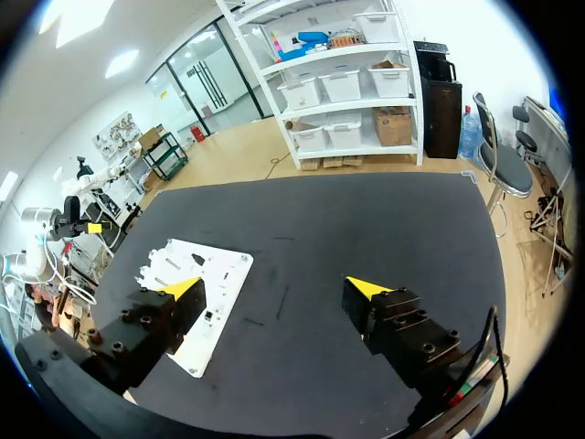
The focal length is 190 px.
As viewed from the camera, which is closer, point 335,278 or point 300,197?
point 335,278

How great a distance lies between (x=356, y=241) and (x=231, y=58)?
3.460m

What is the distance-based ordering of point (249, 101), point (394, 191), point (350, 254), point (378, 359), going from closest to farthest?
point (378, 359), point (350, 254), point (394, 191), point (249, 101)

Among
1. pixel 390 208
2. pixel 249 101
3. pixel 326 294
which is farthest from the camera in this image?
pixel 249 101

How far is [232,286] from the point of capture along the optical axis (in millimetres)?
297

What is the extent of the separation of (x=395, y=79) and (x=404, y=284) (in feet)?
4.218

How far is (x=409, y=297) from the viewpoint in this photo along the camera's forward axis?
6.8cm

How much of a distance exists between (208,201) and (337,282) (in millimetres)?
441

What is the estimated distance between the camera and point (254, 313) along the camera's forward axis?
0.909 ft

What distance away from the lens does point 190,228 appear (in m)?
0.502

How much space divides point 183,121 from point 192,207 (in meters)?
3.937

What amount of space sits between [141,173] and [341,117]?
3738 millimetres

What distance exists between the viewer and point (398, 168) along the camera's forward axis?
126.4 cm

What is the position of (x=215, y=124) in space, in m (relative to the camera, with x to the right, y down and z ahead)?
(-1.319, -1.770, 3.407)

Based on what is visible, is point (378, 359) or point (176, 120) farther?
point (176, 120)

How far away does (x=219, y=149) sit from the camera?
2821mm

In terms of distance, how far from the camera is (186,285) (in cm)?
9.4

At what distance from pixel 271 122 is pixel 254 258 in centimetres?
289.9

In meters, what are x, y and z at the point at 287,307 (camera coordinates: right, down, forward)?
(0.009, 0.141, 0.267)

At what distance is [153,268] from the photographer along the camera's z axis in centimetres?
42.0

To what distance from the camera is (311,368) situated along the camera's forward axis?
7.54 inches

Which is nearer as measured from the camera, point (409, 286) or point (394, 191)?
point (409, 286)

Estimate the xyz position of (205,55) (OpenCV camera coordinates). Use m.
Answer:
(-1.343, -2.789, 2.342)
